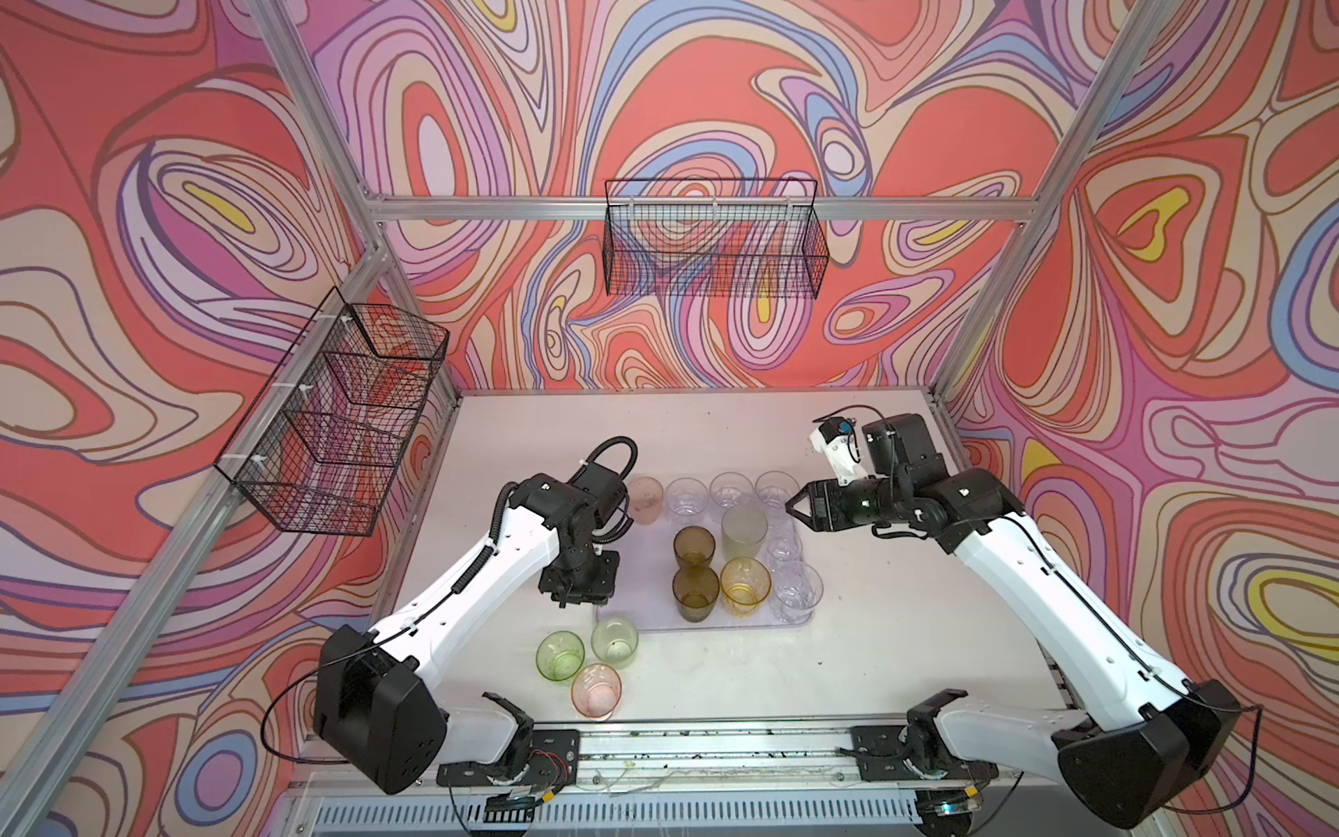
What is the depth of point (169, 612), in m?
0.535
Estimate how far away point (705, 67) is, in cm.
77.8
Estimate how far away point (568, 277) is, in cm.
104.1
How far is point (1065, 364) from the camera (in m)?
0.868
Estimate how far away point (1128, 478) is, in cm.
74.8
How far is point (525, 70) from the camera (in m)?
0.780
